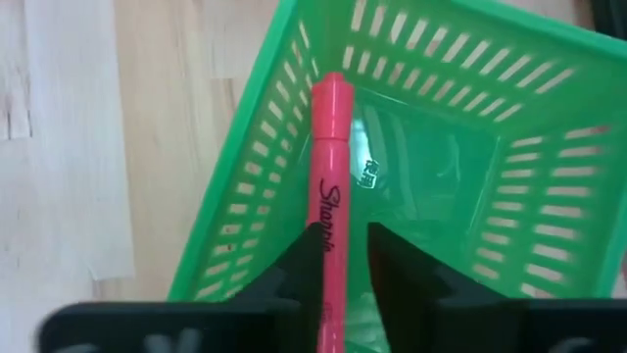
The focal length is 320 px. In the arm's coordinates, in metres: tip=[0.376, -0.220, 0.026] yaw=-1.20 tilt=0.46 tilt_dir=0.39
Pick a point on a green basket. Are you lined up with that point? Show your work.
Green basket: pixel (430, 168)
Spot straight below the gripper: (344, 232)
Gap right in the picture ~ 0.042 m
Gap up in the picture ~ 0.027 m
Picture right, in the arm's axes = (cos(yaw), sin(yaw)) = (cos(-1.20), sin(-1.20)) = (0.362, -0.932)
Picture up, in the arm's axes = (-sin(yaw), cos(yaw)) = (0.932, 0.362)
Move = gap right * picture right + gap up * picture up = 0.042 * (0.362, -0.932) + 0.027 * (0.932, 0.362) = (0.040, -0.029) m
Target = tip + move = (0.376, -0.220) + (0.040, -0.029) = (0.416, -0.249) m
Distance to move = sqrt(0.040**2 + (-0.029)**2) = 0.049 m
Lined up (within 0.02 m)? 0.049 >= 0.02, so no
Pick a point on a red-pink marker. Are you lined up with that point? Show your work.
Red-pink marker: pixel (329, 186)
Spot straight below the gripper: (344, 232)
Gap right in the picture ~ -0.006 m
Gap up in the picture ~ 0.015 m
Picture right, in the arm's axes = (cos(yaw), sin(yaw)) = (cos(-1.20), sin(-1.20)) = (0.362, -0.932)
Picture up, in the arm's axes = (-sin(yaw), cos(yaw)) = (0.932, 0.362)
Move = gap right * picture right + gap up * picture up = -0.006 * (0.362, -0.932) + 0.015 * (0.932, 0.362) = (0.012, 0.011) m
Target = tip + move = (0.376, -0.220) + (0.012, 0.011) = (0.388, -0.209) m
Distance to move = sqrt(0.012**2 + 0.011**2) = 0.016 m
Lined up (within 0.02 m)? 0.016 < 0.02, so yes
